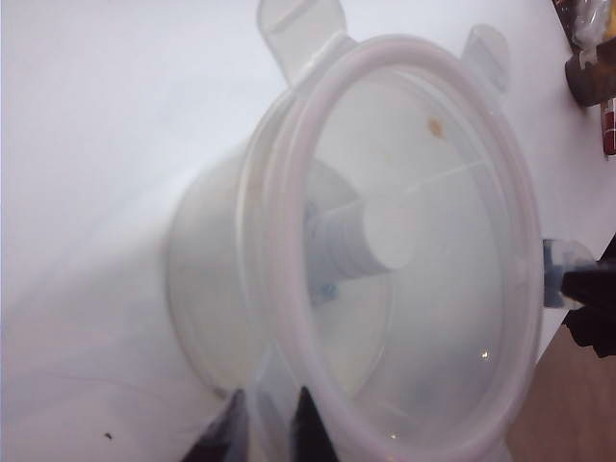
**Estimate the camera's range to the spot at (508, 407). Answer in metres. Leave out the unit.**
0.175

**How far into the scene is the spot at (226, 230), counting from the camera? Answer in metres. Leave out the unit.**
0.197

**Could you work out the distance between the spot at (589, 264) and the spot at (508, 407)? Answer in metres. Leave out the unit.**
0.087

